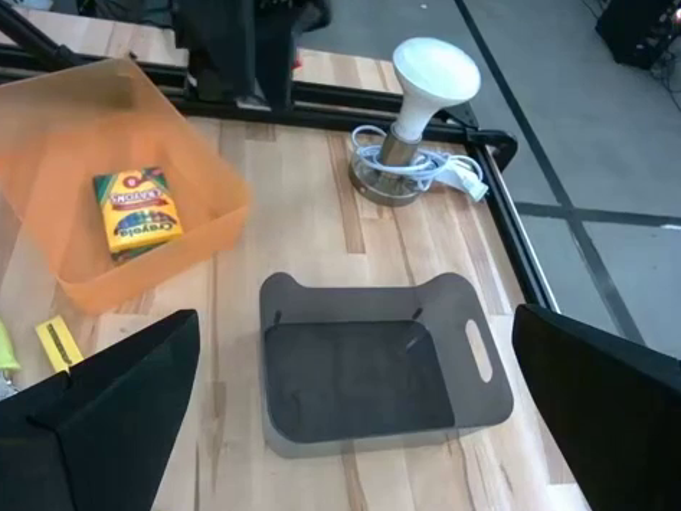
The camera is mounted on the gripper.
Q: For this image, is the camera closer to the point at <546, 389> or not, when compared with the point at <82, 111>?
Options: Yes | No
A: Yes
Q: How far does the point at <562, 200> lie from the point of view of this shot?
Options: 2.1 meters | 3.5 meters
A: 2.1 meters
Q: depth of the point at <632, 48>
Options: 4.8 meters | 3.0 meters
A: 3.0 meters
Q: how far apart the point at <575, 196> and the point at <562, 200>
In m, please. A rough figure will do.
A: 0.1 meters.
Q: From where the camera stands, is the point at <567, 22> or the point at <264, 360> closer?
Options: the point at <567, 22> | the point at <264, 360>
A: the point at <264, 360>
